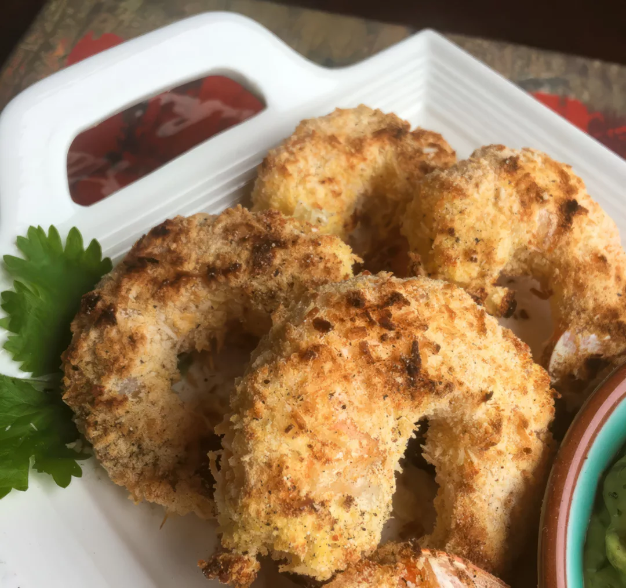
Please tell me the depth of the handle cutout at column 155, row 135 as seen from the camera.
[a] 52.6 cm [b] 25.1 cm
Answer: [b] 25.1 cm
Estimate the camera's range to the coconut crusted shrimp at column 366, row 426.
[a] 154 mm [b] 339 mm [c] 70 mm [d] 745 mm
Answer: [a] 154 mm
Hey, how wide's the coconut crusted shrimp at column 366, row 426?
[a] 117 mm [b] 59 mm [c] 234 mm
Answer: [b] 59 mm
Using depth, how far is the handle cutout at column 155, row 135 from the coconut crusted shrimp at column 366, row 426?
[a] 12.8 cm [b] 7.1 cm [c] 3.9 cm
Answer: [a] 12.8 cm
